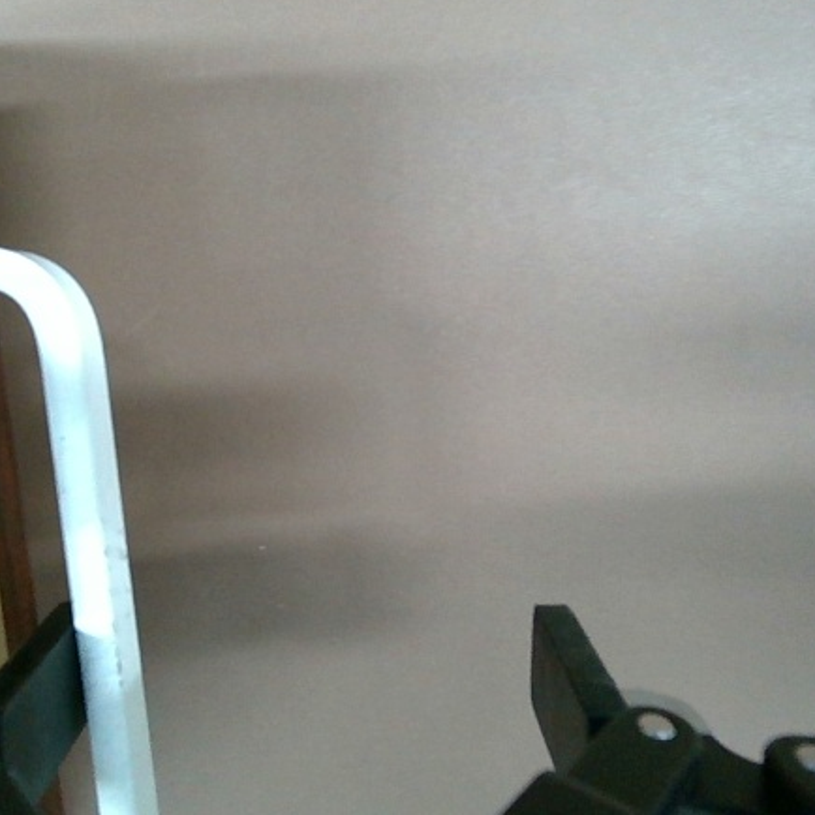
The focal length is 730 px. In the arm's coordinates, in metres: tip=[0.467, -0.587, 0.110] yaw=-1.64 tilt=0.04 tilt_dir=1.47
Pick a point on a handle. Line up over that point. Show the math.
Handle: pixel (89, 459)
Spot straight below the gripper: (349, 505)
Offset right in the picture ≈ -0.037 m
Offset up in the picture ≈ 0.052 m
Picture right, in the arm's axes = (cos(yaw), sin(yaw)) = (cos(-1.64), sin(-1.64)) = (-0.069, -0.998)
Picture up, in the arm's axes = (-sin(yaw), cos(yaw)) = (0.998, -0.069)
Move = offset right * picture right + offset up * picture up = -0.037 * (-0.069, -0.998) + 0.052 * (0.998, -0.069) = (0.054, 0.033) m
Target = tip + move = (0.467, -0.587) + (0.054, 0.033) = (0.521, -0.554) m
Distance to move = sqrt(0.054^2 + 0.033^2) = 0.063 m
Lined up before moving (within 0.02 m)? 0.063 >= 0.02, so no
